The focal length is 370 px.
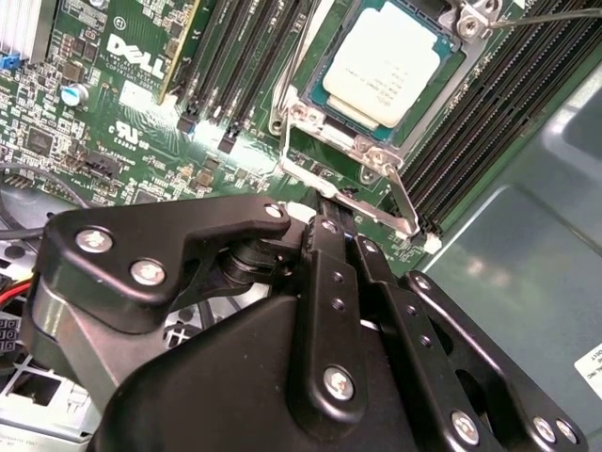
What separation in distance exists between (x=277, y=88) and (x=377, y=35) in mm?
50

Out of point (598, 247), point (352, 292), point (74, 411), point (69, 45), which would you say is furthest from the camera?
point (74, 411)

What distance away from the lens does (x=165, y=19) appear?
0.532 feet

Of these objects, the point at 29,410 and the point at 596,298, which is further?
the point at 29,410

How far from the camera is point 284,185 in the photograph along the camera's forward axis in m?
0.205

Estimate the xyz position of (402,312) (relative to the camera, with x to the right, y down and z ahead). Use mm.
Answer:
(25, 22, 92)

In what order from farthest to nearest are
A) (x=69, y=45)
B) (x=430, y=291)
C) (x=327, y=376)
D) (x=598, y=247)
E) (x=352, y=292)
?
(x=69, y=45) → (x=598, y=247) → (x=430, y=291) → (x=352, y=292) → (x=327, y=376)

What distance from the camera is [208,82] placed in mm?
172

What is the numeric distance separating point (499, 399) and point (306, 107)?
0.140m

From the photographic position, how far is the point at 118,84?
0.575ft

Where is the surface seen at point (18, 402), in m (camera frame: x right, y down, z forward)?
(-0.135, 0.086, 0.177)

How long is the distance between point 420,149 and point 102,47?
161mm

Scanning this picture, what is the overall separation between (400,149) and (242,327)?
0.149 m

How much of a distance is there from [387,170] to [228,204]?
0.115 meters

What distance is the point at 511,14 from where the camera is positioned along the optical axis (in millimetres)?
164

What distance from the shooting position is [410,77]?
0.170 metres

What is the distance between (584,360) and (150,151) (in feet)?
0.682

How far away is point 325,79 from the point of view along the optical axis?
0.555 ft

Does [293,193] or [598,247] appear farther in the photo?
[293,193]

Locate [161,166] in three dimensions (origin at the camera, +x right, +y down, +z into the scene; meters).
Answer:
(-0.074, -0.031, 0.197)

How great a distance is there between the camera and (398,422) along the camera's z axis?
0.069 meters

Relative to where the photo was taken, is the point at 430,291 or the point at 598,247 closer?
the point at 430,291

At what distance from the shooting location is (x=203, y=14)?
6.10 inches
